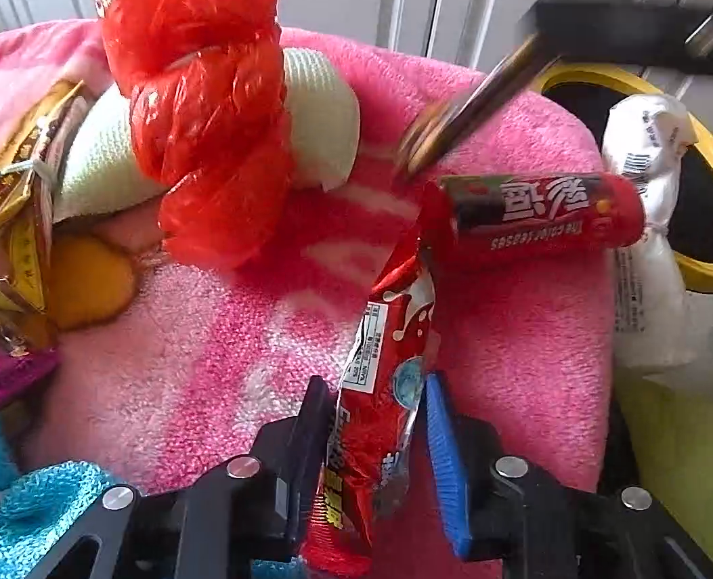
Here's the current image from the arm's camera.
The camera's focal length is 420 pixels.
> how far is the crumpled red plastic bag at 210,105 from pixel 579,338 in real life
Estimated: 0.142 metres.
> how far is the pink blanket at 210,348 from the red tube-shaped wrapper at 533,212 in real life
Estimated: 0.117 metres.
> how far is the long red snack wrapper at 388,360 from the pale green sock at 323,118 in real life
Estimated: 0.092 metres.
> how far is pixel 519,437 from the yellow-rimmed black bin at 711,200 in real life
Estimated: 0.406 metres.
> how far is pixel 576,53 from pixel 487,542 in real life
Estimated: 0.100 metres.
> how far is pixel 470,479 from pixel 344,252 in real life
Estimated: 0.096 metres.
